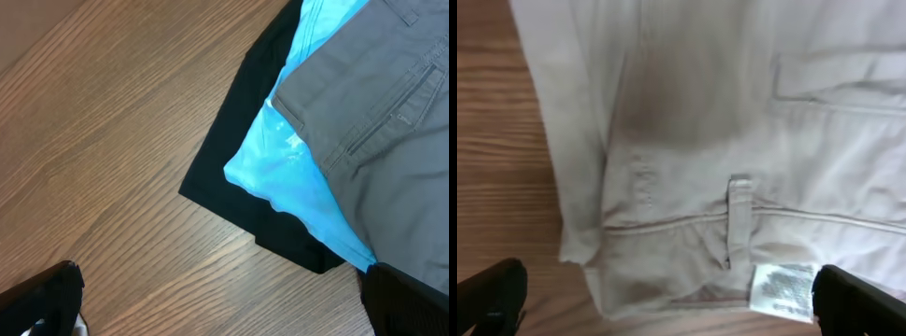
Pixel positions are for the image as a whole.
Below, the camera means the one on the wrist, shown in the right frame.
- How far off is the spot at (720, 248) from whoever took this picture?
- ~15.8 centimetres
- Find the real distance, not the image one, between the spot at (843, 179) and the spot at (720, 248).
- ~7.6 centimetres
- For the log: distance between the spot at (638, 215) and the spot at (771, 205)?
- ~7.0 centimetres
- How far away does the spot at (638, 215) sit from the point where this was shot?
- ~14.3 centimetres
- Estimate, in the real 3D scene, the distance from the spot at (636, 176) to the spot at (673, 19).
- ~8.3 centimetres
